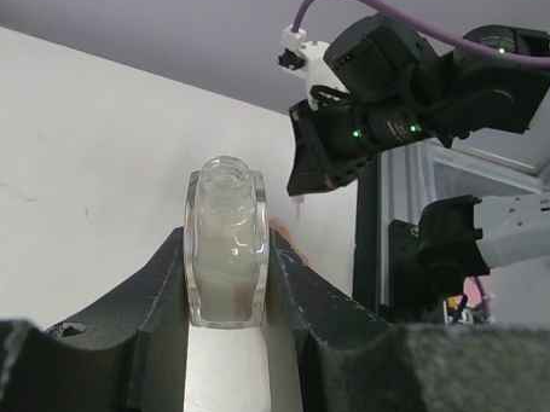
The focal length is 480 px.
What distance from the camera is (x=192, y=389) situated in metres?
0.484

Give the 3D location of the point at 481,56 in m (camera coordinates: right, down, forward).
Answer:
(0.154, -0.112, 0.362)

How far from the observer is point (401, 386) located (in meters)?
0.040

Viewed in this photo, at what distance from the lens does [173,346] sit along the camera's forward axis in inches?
3.80

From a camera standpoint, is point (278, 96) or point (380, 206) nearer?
point (380, 206)

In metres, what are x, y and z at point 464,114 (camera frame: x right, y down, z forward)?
(0.151, -0.074, 0.389)

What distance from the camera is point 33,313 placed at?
18.78 inches

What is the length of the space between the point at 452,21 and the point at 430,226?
1.027ft

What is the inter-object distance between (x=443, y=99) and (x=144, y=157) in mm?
396

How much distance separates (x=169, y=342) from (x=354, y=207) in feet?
2.026

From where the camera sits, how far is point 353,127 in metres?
0.459

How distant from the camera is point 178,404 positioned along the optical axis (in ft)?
0.354

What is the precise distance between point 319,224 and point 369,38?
12.49 inches

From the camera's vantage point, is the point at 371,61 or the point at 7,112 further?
the point at 7,112

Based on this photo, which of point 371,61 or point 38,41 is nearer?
point 371,61

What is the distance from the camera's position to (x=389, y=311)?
0.603 metres

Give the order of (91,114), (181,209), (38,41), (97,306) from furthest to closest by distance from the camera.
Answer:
(38,41), (91,114), (181,209), (97,306)

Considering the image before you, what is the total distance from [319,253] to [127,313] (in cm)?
55.3

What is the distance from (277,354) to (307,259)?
1.696ft

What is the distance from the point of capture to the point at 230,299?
0.123m

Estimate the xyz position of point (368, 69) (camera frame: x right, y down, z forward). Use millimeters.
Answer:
(77, -114, 397)

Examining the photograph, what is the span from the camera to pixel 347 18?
685 millimetres

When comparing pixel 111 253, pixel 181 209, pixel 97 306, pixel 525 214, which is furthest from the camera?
pixel 181 209
